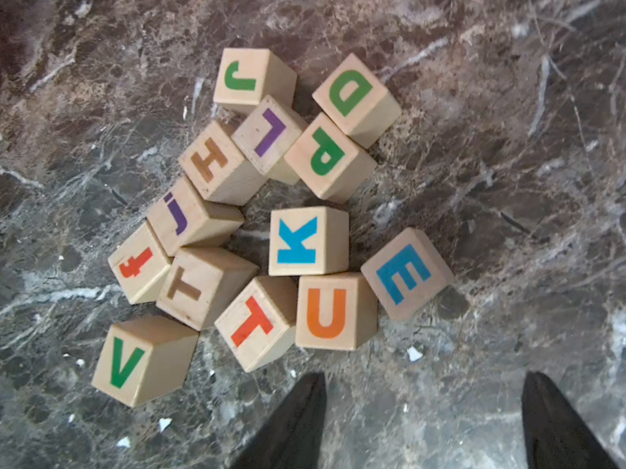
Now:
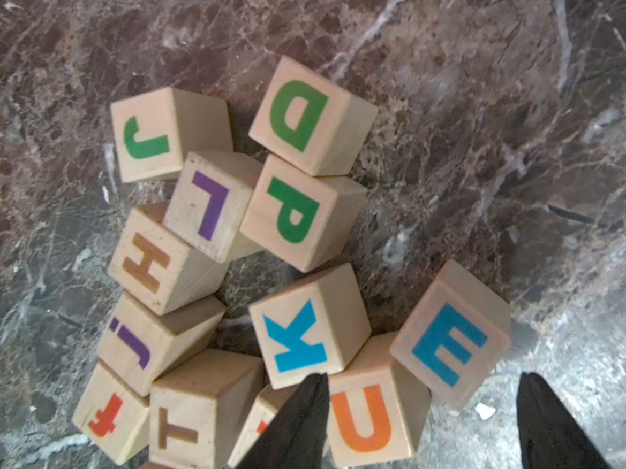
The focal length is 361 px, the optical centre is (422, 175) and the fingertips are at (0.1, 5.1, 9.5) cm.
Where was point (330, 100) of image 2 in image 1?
[373, 89]
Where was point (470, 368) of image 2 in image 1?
[412, 294]
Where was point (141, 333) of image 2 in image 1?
[185, 208]
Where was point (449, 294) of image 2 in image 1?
[414, 239]
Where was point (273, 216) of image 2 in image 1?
[311, 153]
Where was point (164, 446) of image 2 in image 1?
[171, 296]
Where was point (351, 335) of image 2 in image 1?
[335, 257]
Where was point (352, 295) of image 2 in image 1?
[343, 233]
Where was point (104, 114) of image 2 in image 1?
[206, 56]
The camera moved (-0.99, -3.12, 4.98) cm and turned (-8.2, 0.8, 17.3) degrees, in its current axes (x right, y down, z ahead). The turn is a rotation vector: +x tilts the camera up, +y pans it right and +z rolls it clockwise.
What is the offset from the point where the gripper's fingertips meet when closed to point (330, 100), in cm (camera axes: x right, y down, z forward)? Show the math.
Same point in image 1: (373, 89)
Lens distortion: small, but non-square pixels can throw off triangulation
Estimated depth ≈ 12.1 cm
Right of the camera ≈ -3.1 cm
Down from the camera ≈ -2.3 cm
From the fingertips = (right, down, depth) − fingertips = (-3.1, -2.3, 12.1) − (0.1, 5.1, 9.5) = (-3.2, -7.4, 2.6) cm
Would closing now pinch that exact spot? no
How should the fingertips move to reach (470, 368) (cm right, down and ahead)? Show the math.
Same point in image 1: (412, 294)
Lens distortion: small
With the camera's turn undone = (412, 294) rotated by (8.2, -0.8, -17.3) degrees = (434, 238)
Shift in y = 238 − 368 = -130 px
Pixels from centre = 238 − 175 = 63 px
Depth = (focal length × move down − pixels from centre × move ahead) ÷ shift = (361 × (-3.12) − 63 × 4.98) ÷ (-130) = (-1126.32 − 313.74) ÷ (-130) = -1440.06 ÷ (-130) = 11.1 cm
Right of the camera ≈ 1.5 cm
Down from the camera ≈ 5.6 cm
From the fingertips = (right, down, depth) − fingertips = (1.5, 5.6, 11.1) − (0.1, 5.1, 9.5) = (1.4, 0.5, 1.6) cm
Would closing now pinch that exact spot? maybe
